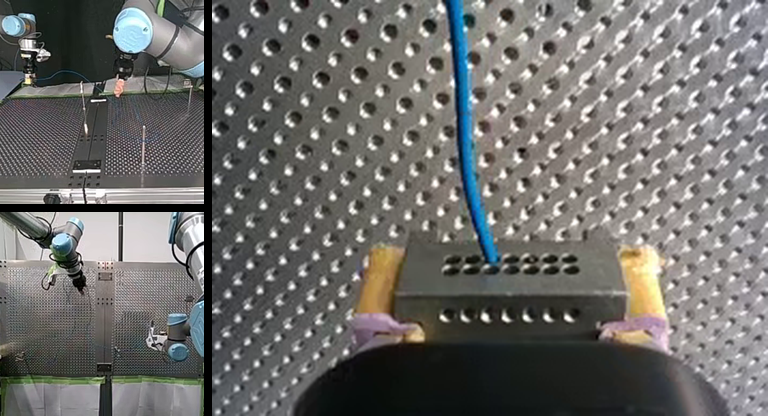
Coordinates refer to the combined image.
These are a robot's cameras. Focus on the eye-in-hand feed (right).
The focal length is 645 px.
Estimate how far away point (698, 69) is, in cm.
35.2
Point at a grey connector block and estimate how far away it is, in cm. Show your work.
Pixel: (509, 301)
Edges: (395, 290), (625, 288)
Size in pixels = √((625 − 395)² + (290 − 288)²) = 230 px
True size ≈ 4.0 cm
Distance = focal length × true size ÷ size in pixels = 645 × 4.0 ÷ 230 = 11.2 cm
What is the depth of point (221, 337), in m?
0.422
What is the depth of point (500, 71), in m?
0.347
